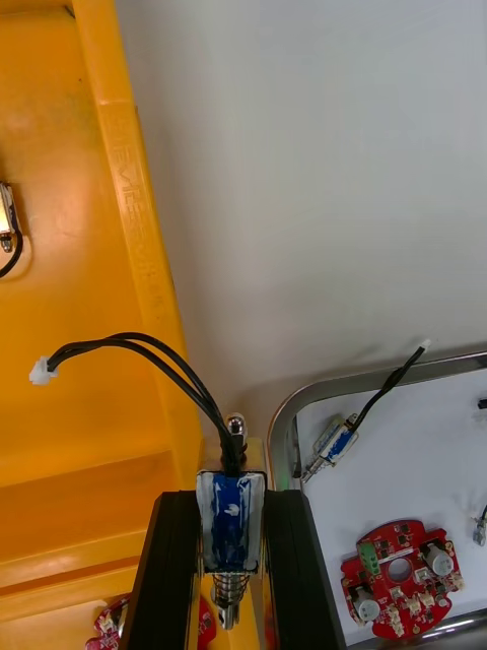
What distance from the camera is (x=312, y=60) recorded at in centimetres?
23.7

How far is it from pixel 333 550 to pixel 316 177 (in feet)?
0.882

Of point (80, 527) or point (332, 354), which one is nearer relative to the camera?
point (80, 527)

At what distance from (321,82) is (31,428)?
11.06 inches

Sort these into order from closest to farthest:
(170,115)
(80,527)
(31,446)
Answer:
(80,527) < (170,115) < (31,446)

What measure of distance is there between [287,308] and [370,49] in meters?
0.166

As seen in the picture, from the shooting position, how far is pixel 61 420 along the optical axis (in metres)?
0.255

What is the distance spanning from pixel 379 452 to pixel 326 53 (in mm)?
266

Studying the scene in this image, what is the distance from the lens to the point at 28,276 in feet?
0.778

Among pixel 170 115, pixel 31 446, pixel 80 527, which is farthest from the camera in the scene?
pixel 31 446

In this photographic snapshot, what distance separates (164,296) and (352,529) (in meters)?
0.236

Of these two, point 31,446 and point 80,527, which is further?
point 31,446

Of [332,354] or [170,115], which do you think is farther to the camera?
[332,354]

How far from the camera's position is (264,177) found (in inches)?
9.67

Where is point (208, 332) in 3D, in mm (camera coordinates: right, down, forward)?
(-16, 11, 258)

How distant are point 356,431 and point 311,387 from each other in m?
0.055

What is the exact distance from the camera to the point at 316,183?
25.0 cm

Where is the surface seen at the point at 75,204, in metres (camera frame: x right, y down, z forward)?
(-0.093, -0.065, 0.233)

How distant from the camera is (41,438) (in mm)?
255

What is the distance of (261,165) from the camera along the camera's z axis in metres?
0.244

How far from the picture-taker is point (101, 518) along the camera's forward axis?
21.6 centimetres

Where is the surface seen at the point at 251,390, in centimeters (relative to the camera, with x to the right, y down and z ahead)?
(1.2, 5.1, 26.9)

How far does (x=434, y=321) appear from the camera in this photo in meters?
0.277
